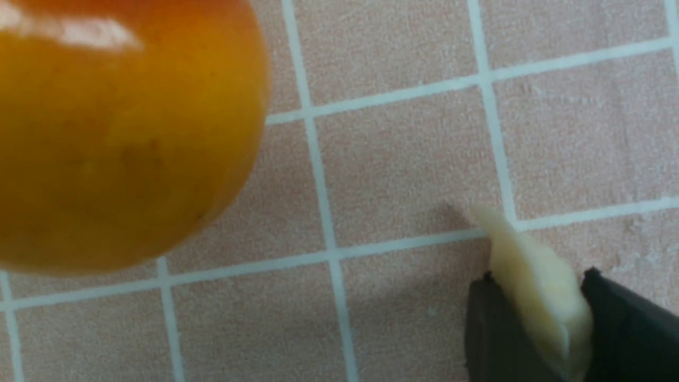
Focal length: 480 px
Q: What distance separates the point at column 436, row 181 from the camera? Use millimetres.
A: It's roughly 128 mm from the lens.
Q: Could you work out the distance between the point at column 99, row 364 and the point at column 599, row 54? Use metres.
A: Best guess: 0.160 m.
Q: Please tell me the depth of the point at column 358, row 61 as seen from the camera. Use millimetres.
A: About 130 mm from the camera.
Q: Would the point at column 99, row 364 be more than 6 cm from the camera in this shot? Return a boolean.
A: True
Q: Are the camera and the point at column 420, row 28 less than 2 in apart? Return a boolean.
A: False
